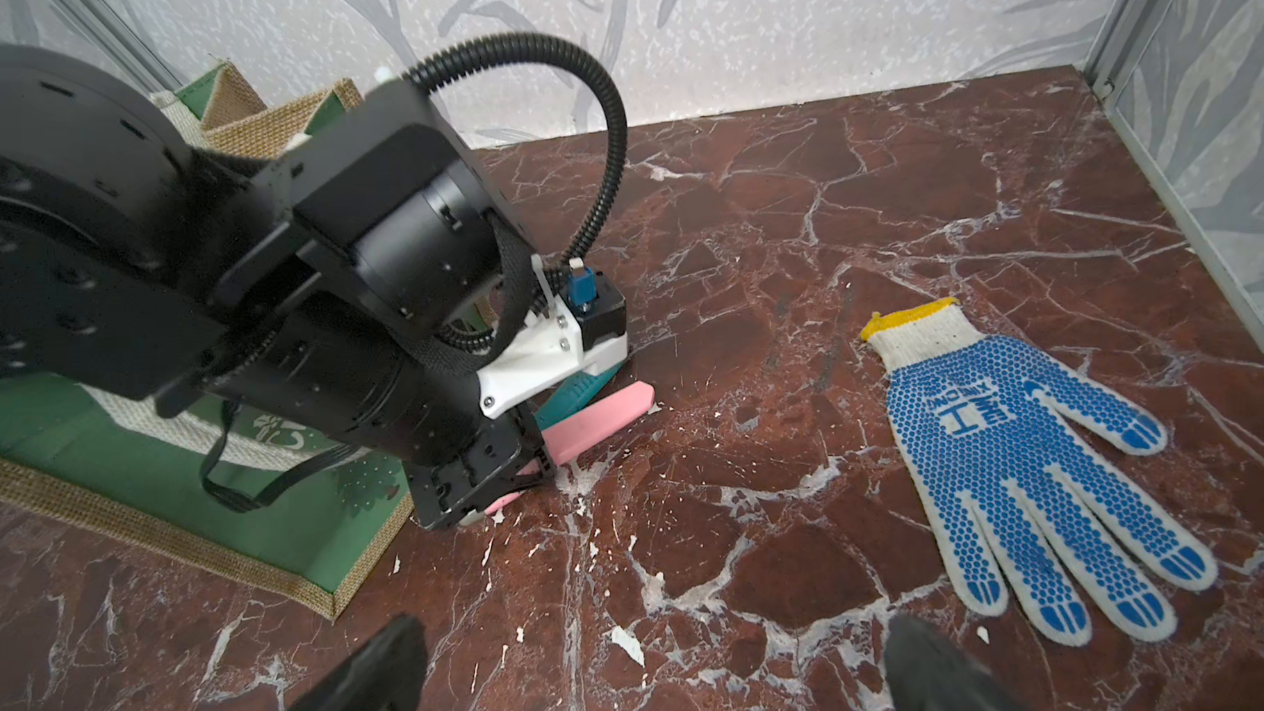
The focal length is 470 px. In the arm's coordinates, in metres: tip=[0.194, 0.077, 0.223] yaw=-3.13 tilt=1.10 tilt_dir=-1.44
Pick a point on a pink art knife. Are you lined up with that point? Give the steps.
Pink art knife: at (599, 415)
Going straight down, the gripper lands at: (739, 699)
Gap right in the image ≈ -0.084 m
Gap up in the image ≈ 0.164 m
Image right, in the arm's axes = (cos(yaw), sin(yaw)) = (cos(-3.13), sin(-3.13)) = (-1.000, -0.012)
Image up, in the arm's axes = (-sin(yaw), cos(yaw)) = (0.012, -1.000)
Move = gap right × image right + gap up × image up = -0.084 × (-1.000, -0.012) + 0.164 × (0.012, -1.000) = (0.086, -0.163) m
Goal = tip + move = (0.194, 0.077) + (0.086, -0.163) = (0.280, -0.086) m
Length of the move = √(0.086² + (-0.163)²) = 0.184 m
Lined up (within 0.02 m)? 0.184 ≥ 0.02, so no
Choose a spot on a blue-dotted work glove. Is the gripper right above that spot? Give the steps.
Blue-dotted work glove: at (1011, 455)
Going straight down, the gripper lands at: (739, 699)
Gap right in the image ≈ 0.187 m
Gap up in the image ≈ 0.122 m
Image right, in the arm's axes = (cos(yaw), sin(yaw)) = (cos(-3.13), sin(-3.13)) = (-1.000, -0.012)
Image up, in the arm's axes = (-sin(yaw), cos(yaw)) = (0.012, -1.000)
Move = gap right × image right + gap up × image up = 0.187 × (-1.000, -0.012) + 0.122 × (0.012, -1.000) = (-0.186, -0.124) m
Goal = tip + move = (0.194, 0.077) + (-0.186, -0.124) = (0.008, -0.047) m
Length of the move = √((-0.186)² + (-0.124)²) = 0.224 m
Lined up (within 0.02 m)? 0.224 ≥ 0.02, so no
